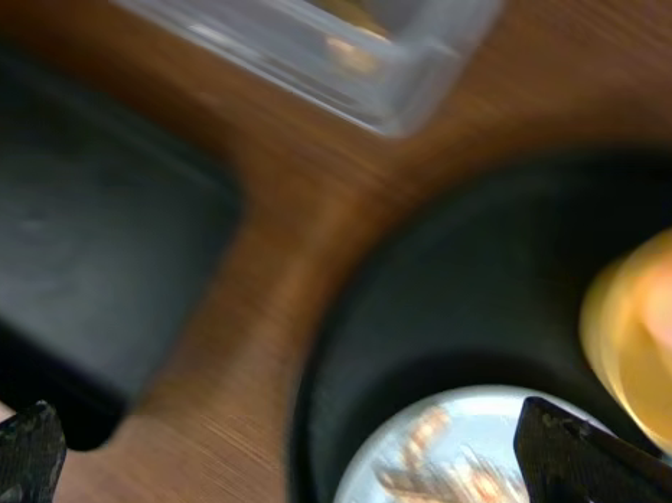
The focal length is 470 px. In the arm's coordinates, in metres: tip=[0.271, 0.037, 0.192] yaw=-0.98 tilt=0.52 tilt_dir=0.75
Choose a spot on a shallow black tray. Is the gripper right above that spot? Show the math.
Shallow black tray: at (35, 218)
Where the gripper would land: (320, 333)
Gap right in the image: about -0.193 m
Gap up in the image: about 0.073 m
Image right, in the arm's axes = (cos(yaw), sin(yaw)) = (cos(-0.98), sin(-0.98)) = (0.557, -0.830)
Image up, in the arm's axes = (-sin(yaw), cos(yaw)) = (0.830, 0.557)
Move = gap right * image right + gap up * image up = -0.193 * (0.557, -0.830) + 0.073 * (0.830, 0.557) = (-0.047, 0.201) m
Target = tip + move = (0.271, 0.037) + (-0.047, 0.201) = (0.224, 0.238) m
Length of the move = sqrt((-0.047)^2 + 0.201^2) = 0.206 m
Lined up (within 0.02 m)? 0.206 >= 0.02, so no
